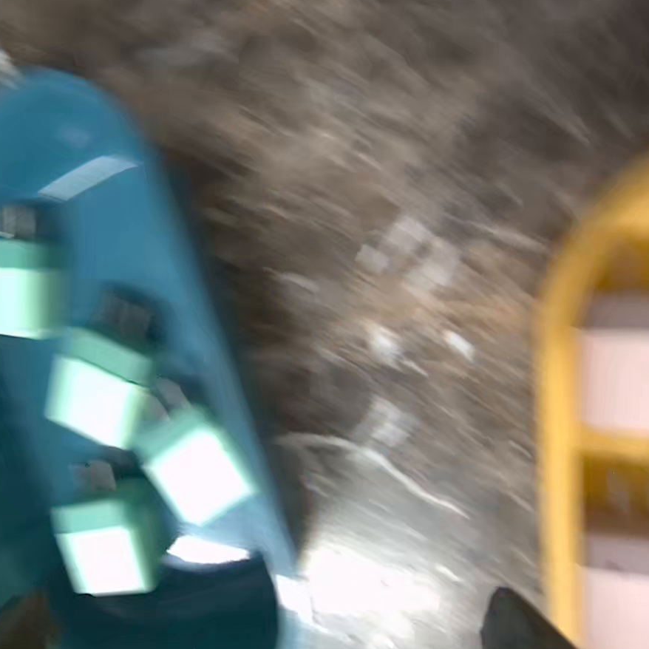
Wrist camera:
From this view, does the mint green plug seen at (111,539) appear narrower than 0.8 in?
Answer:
Nope
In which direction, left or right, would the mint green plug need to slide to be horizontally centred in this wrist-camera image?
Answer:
right
